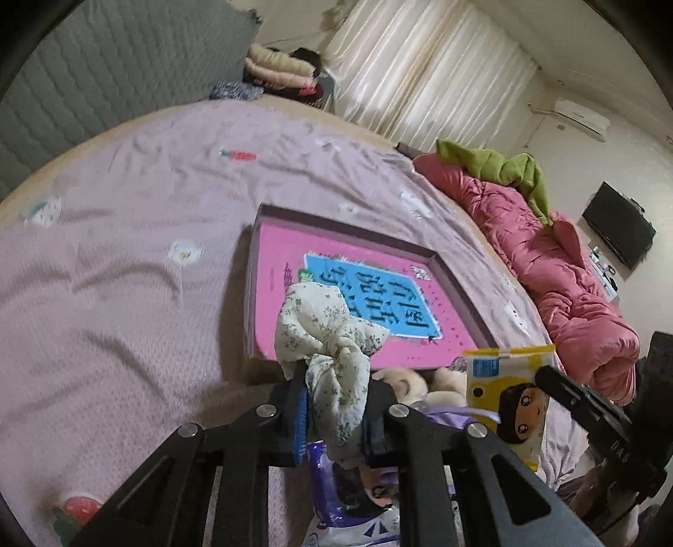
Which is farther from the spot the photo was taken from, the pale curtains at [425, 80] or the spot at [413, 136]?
The spot at [413, 136].
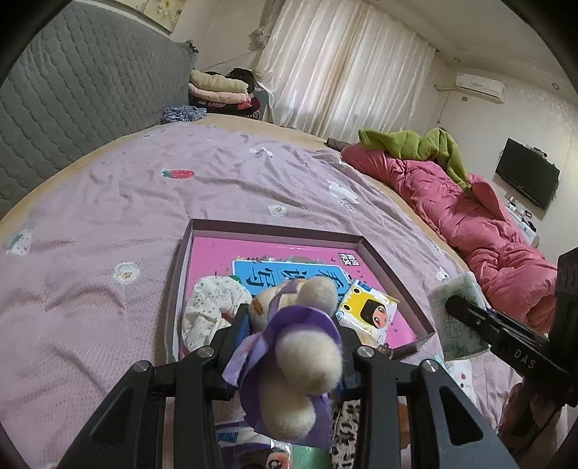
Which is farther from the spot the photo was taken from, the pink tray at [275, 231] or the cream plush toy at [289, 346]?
The pink tray.
